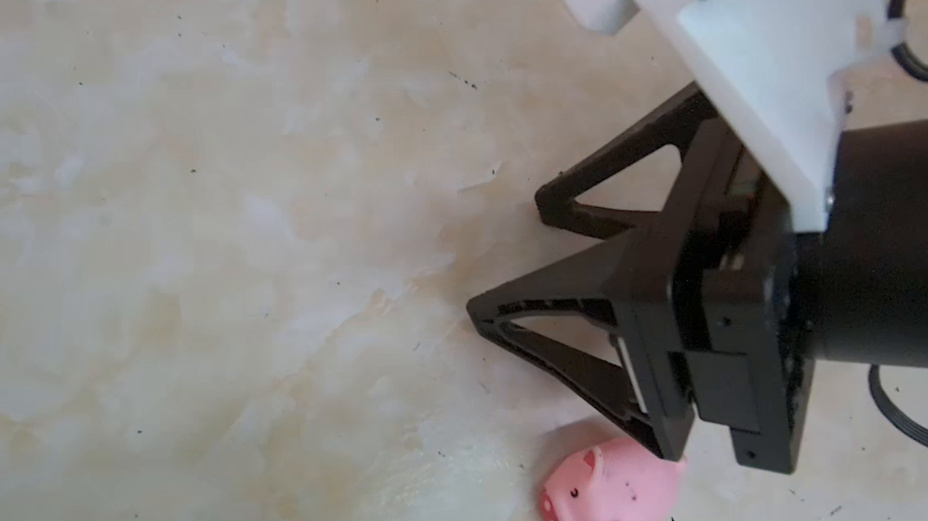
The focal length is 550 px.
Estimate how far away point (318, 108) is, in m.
0.234
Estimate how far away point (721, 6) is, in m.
0.114
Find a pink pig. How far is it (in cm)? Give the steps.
Pixel: (607, 494)
Endpoints: (552, 473), (666, 515)
Span in the image = sqrt((666 - 552)^2 + (515 - 473)^2) = 121 px
Real span ≈ 4.1 cm
Depth = focal length * real span / span in the image = 550 * 4.1 / 121 = 18.6 cm
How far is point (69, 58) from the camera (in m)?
0.219
